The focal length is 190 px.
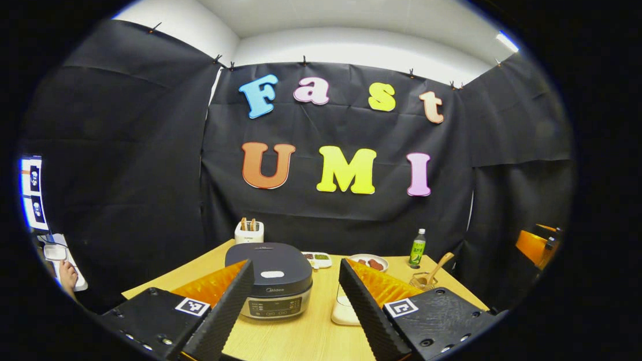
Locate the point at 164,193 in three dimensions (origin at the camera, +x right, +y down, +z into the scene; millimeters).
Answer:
(-819, 73, 708)

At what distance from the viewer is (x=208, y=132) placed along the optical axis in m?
0.983

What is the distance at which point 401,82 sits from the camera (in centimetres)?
106.8

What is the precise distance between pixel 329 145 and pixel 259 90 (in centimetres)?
62.7

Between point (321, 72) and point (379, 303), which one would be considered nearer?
point (379, 303)

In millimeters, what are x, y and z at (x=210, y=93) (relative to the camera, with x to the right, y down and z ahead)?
(-728, -680, 942)

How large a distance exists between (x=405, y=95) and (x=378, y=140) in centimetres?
46.8

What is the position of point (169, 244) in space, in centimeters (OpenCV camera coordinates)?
(-83.6, 40.9, 70.3)

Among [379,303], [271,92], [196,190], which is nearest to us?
[379,303]

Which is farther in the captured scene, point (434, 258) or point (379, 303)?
point (434, 258)

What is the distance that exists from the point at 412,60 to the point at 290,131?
1.287 metres

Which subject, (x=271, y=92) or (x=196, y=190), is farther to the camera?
(x=271, y=92)

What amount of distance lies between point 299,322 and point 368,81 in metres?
1.447

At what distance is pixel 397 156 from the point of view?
1.081m

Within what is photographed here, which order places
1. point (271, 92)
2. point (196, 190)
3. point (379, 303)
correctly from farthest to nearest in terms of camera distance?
point (271, 92)
point (196, 190)
point (379, 303)

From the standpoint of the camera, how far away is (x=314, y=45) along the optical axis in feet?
3.764

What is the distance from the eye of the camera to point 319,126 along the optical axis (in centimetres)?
108.6

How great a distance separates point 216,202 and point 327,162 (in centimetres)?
73.9

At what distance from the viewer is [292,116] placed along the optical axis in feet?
3.538

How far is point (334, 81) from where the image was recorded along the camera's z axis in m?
1.067

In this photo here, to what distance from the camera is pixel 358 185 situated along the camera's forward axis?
1082 millimetres

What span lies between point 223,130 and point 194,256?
3.117 feet

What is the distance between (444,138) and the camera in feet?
3.333
